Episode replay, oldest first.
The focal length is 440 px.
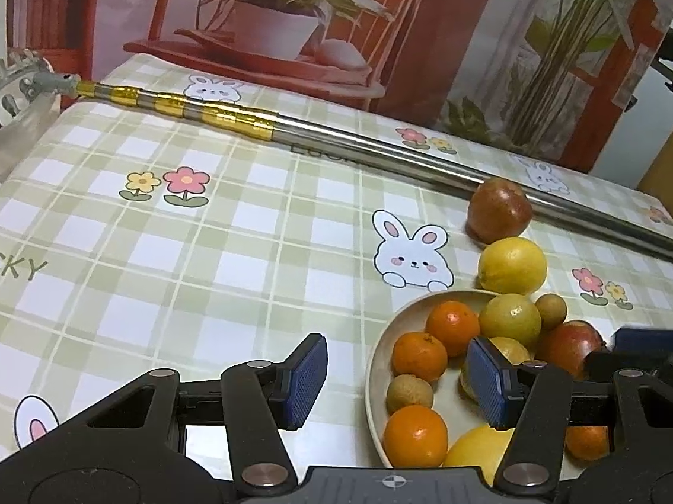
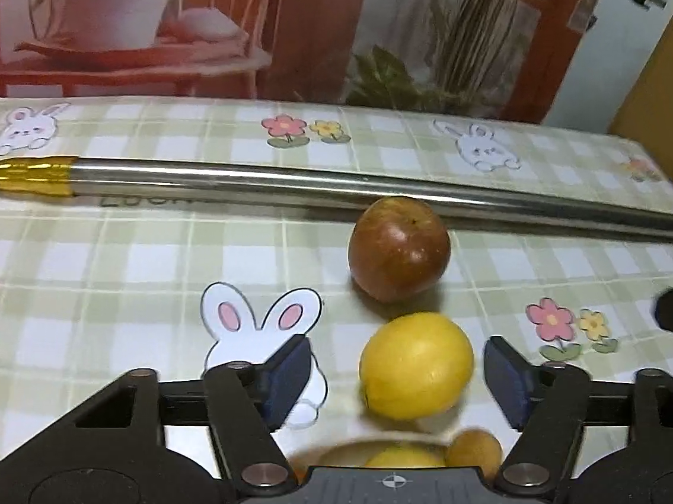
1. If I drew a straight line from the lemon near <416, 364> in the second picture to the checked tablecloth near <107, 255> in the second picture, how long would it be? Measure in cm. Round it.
20 cm.
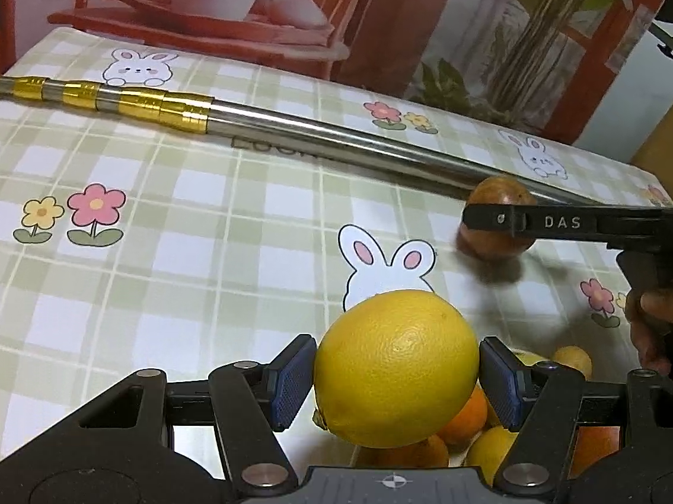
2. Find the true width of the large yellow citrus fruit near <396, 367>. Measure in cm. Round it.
5 cm.
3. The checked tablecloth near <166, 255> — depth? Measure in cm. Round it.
24 cm.
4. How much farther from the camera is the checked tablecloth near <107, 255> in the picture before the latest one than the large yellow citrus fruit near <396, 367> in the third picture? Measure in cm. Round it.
12 cm.
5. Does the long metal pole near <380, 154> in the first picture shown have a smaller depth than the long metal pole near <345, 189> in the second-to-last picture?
No.
